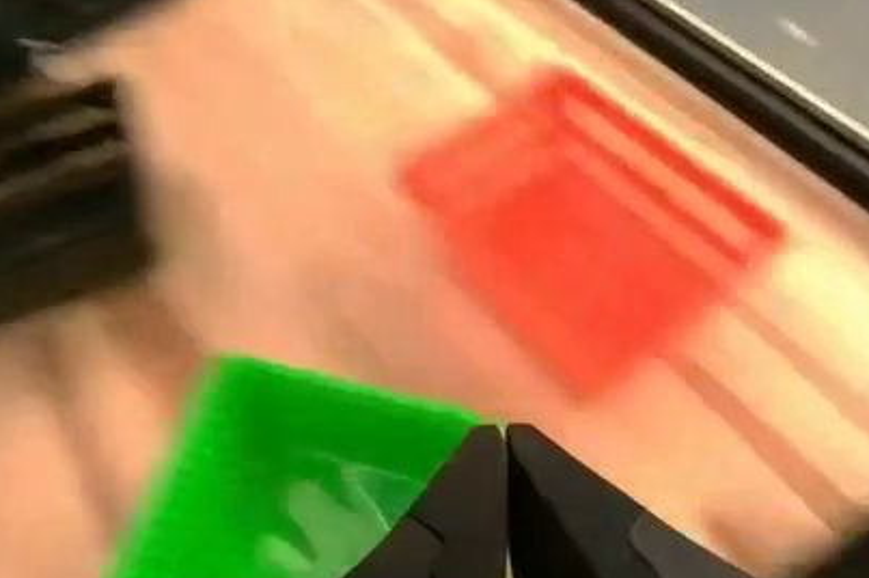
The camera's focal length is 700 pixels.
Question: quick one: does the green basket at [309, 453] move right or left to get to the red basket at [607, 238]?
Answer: Right

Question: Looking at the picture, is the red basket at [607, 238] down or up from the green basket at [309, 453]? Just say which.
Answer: Up

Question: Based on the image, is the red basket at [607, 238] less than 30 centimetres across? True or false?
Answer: True

